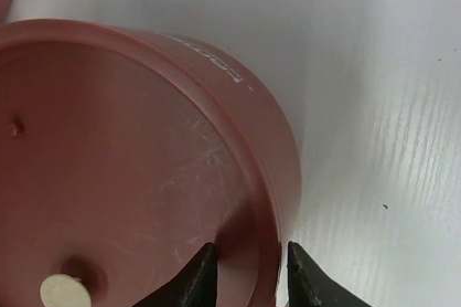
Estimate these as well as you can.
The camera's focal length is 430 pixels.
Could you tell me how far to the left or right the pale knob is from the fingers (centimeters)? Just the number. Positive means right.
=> -7.0
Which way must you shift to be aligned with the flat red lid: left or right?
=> left
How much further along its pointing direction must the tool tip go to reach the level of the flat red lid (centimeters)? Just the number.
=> 2.2
